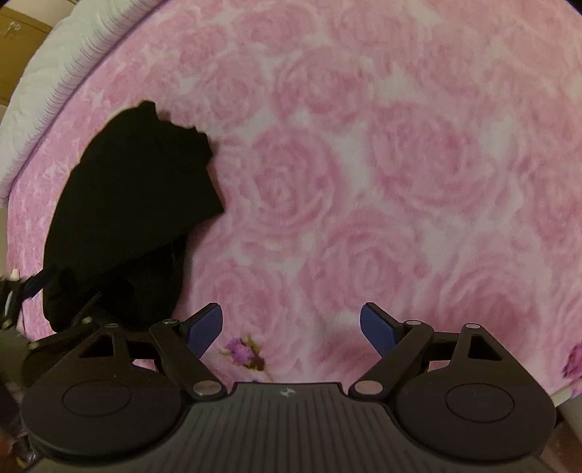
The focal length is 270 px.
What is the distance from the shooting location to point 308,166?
0.27 m

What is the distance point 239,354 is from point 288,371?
0.06 meters

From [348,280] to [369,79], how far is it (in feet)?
0.71

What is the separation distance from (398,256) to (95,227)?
1.079 ft

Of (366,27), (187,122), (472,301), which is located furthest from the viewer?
(187,122)

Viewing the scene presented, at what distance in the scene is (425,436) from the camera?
3.9cm

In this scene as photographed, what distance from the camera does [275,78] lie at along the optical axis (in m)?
0.29

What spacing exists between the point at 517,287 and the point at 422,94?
0.21 metres

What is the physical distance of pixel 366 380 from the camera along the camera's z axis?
6.1cm

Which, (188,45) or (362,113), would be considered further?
(188,45)

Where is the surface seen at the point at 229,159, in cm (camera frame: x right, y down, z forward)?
(-7.0, -10.6, 30.1)

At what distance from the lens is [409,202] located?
229mm

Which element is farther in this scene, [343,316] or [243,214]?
[243,214]

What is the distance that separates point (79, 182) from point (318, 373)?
36.7 centimetres

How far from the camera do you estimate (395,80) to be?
235mm

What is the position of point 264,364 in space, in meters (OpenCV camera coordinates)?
(-0.026, 0.121, 0.268)

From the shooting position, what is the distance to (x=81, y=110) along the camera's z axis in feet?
1.52

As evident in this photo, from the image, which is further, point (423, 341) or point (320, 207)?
point (320, 207)

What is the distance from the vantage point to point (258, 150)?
0.947ft

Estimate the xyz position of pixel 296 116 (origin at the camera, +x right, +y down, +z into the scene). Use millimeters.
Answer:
(8, -146, 274)

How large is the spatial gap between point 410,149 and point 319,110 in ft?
0.35

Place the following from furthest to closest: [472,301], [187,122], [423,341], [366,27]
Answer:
1. [187,122]
2. [366,27]
3. [472,301]
4. [423,341]

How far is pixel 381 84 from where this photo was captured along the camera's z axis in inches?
9.48
